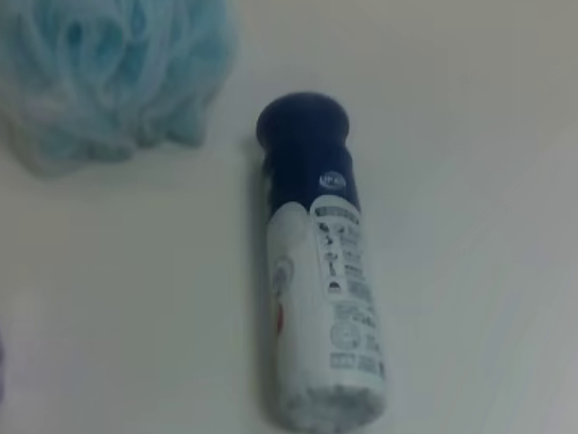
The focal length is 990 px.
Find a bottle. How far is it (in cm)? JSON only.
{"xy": [332, 381], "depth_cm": 40.6}
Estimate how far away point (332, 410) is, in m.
0.42
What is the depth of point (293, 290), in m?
0.43
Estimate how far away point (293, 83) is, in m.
0.56
